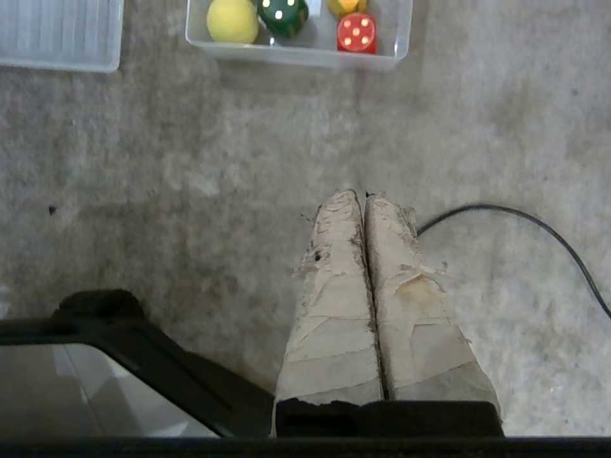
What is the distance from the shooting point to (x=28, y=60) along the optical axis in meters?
0.589

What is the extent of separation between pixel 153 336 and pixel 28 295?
0.339m

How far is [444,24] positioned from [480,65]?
7.2 centimetres

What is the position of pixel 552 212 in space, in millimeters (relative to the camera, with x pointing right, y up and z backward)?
(329, 22, -524)

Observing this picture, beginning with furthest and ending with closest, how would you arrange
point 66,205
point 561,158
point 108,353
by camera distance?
point 66,205, point 561,158, point 108,353

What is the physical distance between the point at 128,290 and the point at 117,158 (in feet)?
0.615

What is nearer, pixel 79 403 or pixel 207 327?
pixel 79 403

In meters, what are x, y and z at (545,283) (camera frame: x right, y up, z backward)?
(0.322, -0.073, -0.528)

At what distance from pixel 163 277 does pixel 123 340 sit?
237 millimetres

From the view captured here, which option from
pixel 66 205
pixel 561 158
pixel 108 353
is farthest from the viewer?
pixel 66 205

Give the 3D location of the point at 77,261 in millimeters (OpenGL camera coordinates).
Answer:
(-326, -46, -599)

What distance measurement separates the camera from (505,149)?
52.6cm

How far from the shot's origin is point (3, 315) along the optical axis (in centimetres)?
61.7

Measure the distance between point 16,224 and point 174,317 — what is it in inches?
10.52

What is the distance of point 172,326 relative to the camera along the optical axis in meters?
0.587

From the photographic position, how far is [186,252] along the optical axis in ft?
1.903

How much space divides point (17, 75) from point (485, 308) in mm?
730

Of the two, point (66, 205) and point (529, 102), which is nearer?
point (529, 102)

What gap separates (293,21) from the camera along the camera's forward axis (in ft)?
1.659

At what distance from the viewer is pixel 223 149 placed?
567mm

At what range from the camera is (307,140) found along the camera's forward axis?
554mm

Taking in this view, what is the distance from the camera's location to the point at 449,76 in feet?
1.737

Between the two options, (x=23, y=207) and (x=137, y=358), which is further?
(x=23, y=207)
